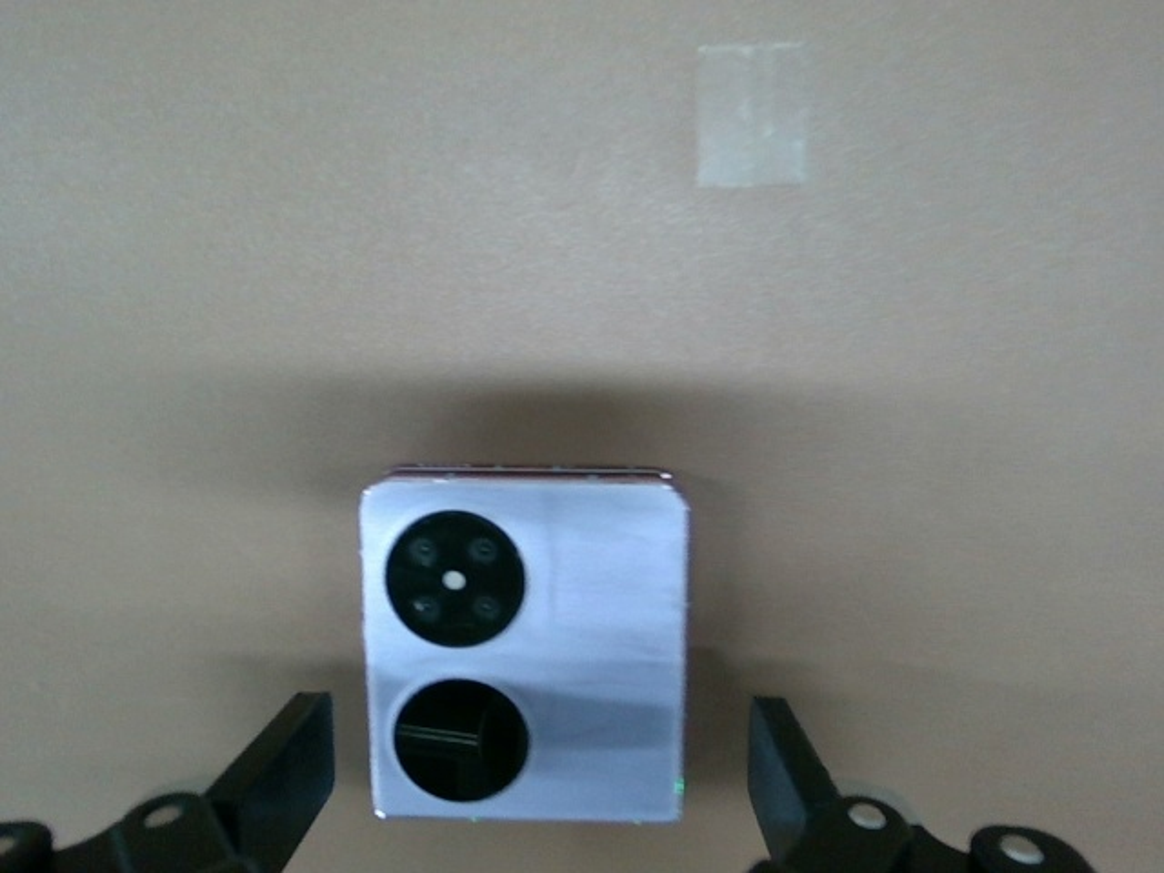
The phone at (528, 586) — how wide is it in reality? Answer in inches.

2.8 inches

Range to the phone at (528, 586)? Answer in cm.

15.6 centimetres

